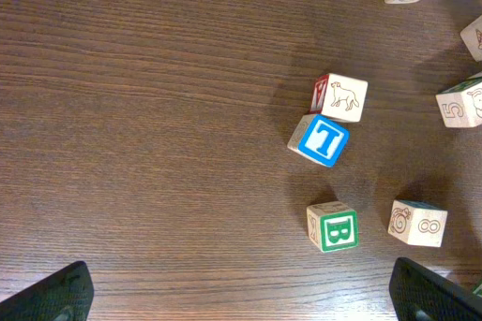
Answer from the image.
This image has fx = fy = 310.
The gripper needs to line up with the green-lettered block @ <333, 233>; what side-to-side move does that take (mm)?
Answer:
right: 69 millimetres
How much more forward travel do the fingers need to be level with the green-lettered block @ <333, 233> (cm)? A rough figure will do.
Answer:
12 centimetres
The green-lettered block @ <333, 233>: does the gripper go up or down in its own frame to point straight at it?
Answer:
down
